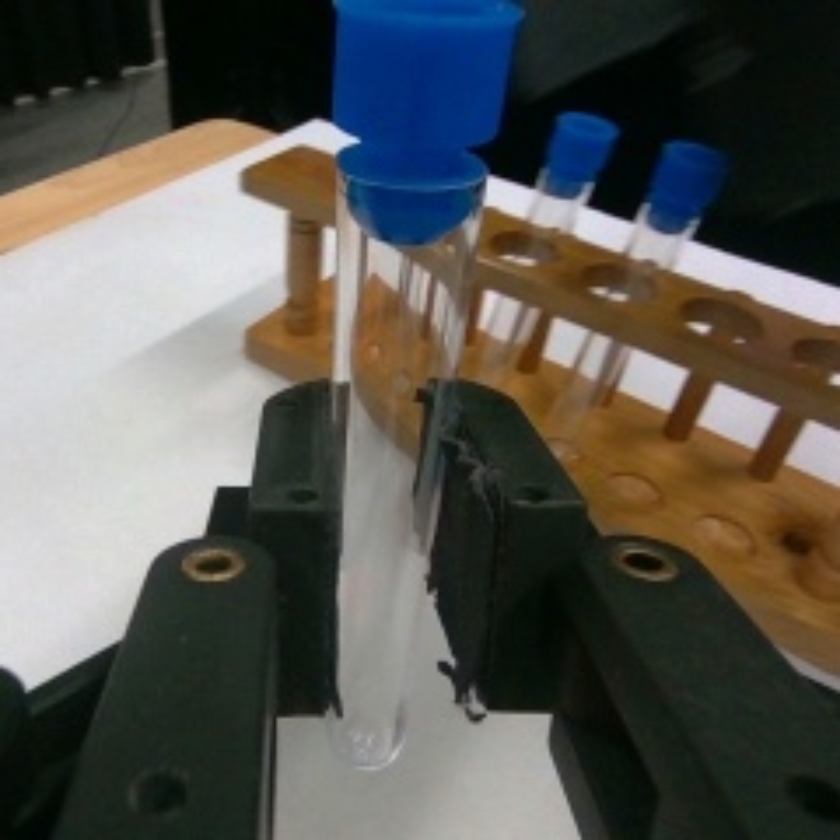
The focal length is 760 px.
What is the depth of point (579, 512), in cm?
7.3
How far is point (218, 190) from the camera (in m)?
0.45
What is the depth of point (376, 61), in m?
0.06
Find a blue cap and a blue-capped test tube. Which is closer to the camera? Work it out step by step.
Blue cap: pixel (691, 169), depth ≈ 19.3 cm
Blue-capped test tube: pixel (421, 50), depth ≈ 5.5 cm
Comparison: 5.5 < 19.3
Closer: blue-capped test tube
